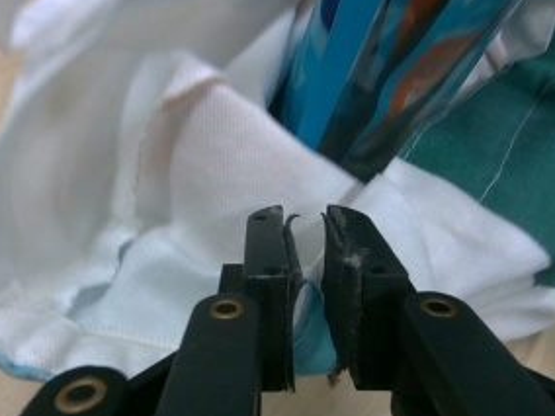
<question>Give the depth of the surface at <341, 313> relative to the camera. Measure in m. Roughly is fine. Reply in plain English.</question>
<answer>Roughly 0.08 meters.</answer>
<question>distance camera the surface at <108, 250>
Measure in m. Roughly is fine. Reply in plain English.</question>
<answer>I'd say 0.15 meters.</answer>
<question>For this image, is the camera closer to the surface at <169, 256> or not, when compared with the surface at <245, 374>? (yes/no)</question>
<answer>No</answer>
<question>How do the surface at <176, 264> and the surface at <362, 233> compare, which is closer to the camera? Reply in plain English.</question>
<answer>The nearer one is the surface at <362, 233>.</answer>
<question>From the surface at <169, 256>, how far is the surface at <108, 250>? Measure in m. Roughly is fine. Reply in plain English.</question>
<answer>Straight line: 0.02 meters.</answer>
<question>Depth of the surface at <147, 266> from the viewer? Measure in m. Roughly is fine. Reply in plain English.</question>
<answer>Roughly 0.14 meters.</answer>
<question>Roughly how far is the surface at <245, 374> from the surface at <341, 313> in the actual scene? Measure in m. Roughly is fine. Reply in plain English.</question>
<answer>Somewhere around 0.03 meters.</answer>
